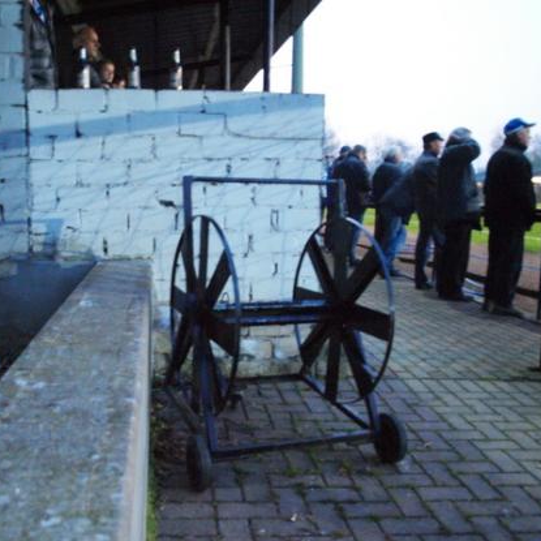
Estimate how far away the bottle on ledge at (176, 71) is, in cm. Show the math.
Endpoints: (176, 47), (177, 90)
Real size ≈ 36.6 cm
Size in the image = sqrt((177 - 176)^2 + (90 - 47)^2) = 43 px
Focal length ≈ 710 px
Depth = focal length * real size / size in the image = 710 * 36.6 / 43 = 604.3 cm
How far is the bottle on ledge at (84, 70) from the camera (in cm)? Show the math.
Endpoints: (84, 46), (84, 89)
Real size ≈ 31.3 cm
Size in the image = 89 - 46 = 43 px
Depth = focal length * real size / size in the image = 710 * 31.3 / 43 = 516.8 cm
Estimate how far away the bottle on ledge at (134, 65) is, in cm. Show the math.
Endpoints: (134, 46), (134, 88)
Real size ≈ 35.1 cm
Size in the image = 88 - 46 = 42 px
Depth = focal length * real size / size in the image = 710 * 35.1 / 42 = 593.4 cm
